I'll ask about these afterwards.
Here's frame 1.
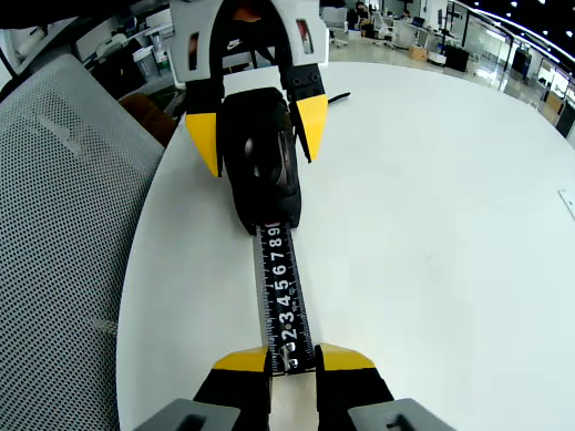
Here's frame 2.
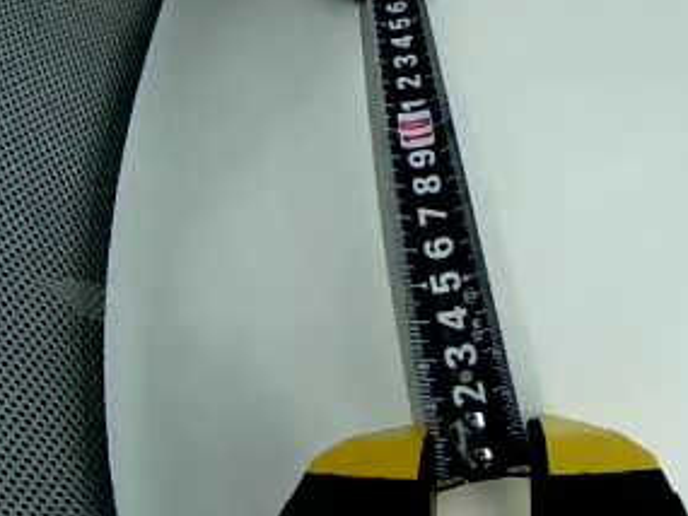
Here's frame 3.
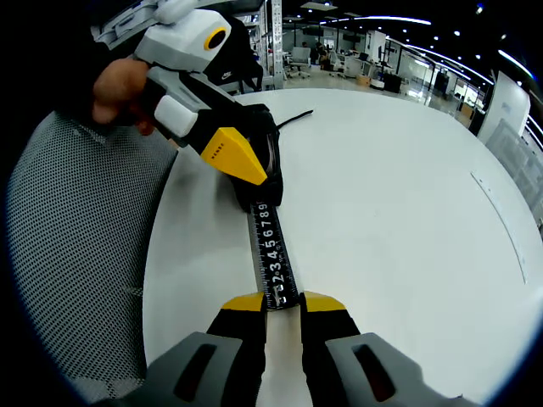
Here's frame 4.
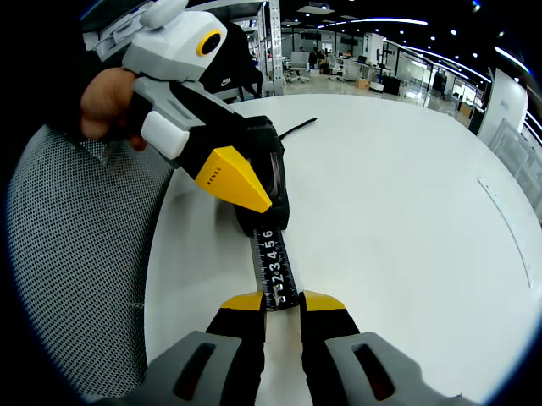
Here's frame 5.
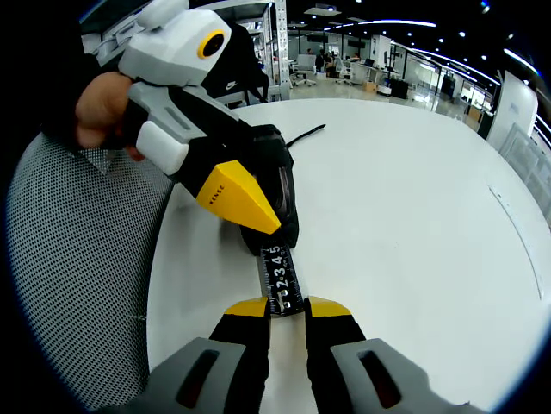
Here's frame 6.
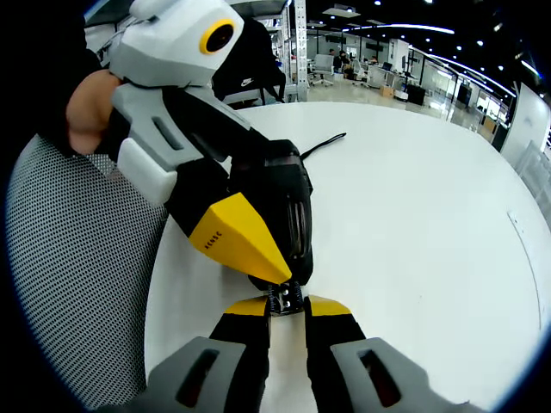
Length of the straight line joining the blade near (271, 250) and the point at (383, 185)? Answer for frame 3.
Just about 6.3 inches.
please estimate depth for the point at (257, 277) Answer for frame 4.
5.4 inches, roughly.
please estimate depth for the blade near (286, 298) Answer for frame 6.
Roughly 4.4 inches.
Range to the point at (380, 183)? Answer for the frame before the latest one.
I'd say 8.0 inches.
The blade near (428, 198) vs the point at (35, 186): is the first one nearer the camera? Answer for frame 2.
yep
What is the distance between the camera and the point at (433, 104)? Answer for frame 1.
Roughly 12.2 inches.
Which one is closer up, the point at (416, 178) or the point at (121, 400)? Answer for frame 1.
The point at (121, 400), by the look of it.
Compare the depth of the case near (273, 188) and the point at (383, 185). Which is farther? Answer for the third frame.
I think the point at (383, 185).
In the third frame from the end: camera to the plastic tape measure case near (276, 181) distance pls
Its depth is about 5.2 inches.
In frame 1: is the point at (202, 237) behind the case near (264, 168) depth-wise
yep
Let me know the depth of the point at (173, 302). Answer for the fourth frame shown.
Estimated at 4.8 inches.
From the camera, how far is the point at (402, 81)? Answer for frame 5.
The depth is 109.5 inches.
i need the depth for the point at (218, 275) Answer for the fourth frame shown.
About 5.5 inches from the camera.
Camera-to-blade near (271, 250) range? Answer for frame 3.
The depth is 5.3 inches.
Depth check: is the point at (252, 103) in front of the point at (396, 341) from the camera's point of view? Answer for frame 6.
nope
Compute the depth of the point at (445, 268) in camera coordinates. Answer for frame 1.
Maybe 5.5 inches.
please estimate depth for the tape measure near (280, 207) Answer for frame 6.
It's roughly 3.6 inches from the lens.
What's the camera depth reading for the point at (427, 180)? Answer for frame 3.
I'd say 7.9 inches.
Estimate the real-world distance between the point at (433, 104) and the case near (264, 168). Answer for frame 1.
They're about 13.9 inches apart.
